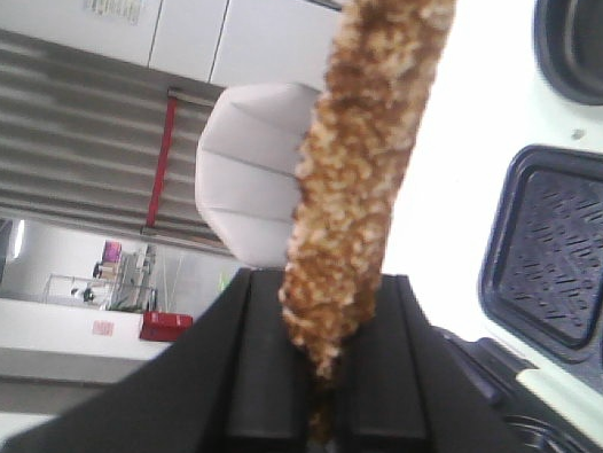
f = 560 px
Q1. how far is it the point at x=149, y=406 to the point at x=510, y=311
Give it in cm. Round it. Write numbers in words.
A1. Thirty-nine centimetres

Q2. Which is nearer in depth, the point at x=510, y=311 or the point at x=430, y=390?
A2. The point at x=430, y=390

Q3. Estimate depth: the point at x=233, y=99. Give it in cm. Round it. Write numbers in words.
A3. One hundred forty-one centimetres

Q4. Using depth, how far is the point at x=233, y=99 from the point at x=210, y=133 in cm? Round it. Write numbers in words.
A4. Twelve centimetres

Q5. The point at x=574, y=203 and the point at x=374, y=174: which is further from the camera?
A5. The point at x=574, y=203

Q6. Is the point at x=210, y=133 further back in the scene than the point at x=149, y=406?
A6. Yep

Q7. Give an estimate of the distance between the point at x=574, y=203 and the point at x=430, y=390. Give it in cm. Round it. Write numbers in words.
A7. Thirty-four centimetres

